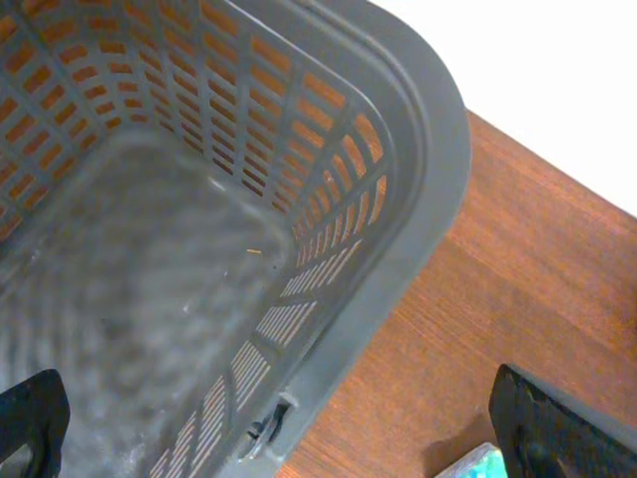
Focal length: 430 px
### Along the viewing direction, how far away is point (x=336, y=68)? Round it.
19 cm

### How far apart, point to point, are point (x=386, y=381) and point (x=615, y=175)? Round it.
33 cm

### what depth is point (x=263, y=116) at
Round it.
27 cm

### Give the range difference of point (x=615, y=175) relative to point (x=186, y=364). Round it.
10 cm

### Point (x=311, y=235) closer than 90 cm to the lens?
yes

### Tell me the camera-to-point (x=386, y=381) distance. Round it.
43 cm

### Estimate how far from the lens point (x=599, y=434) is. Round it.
7 cm

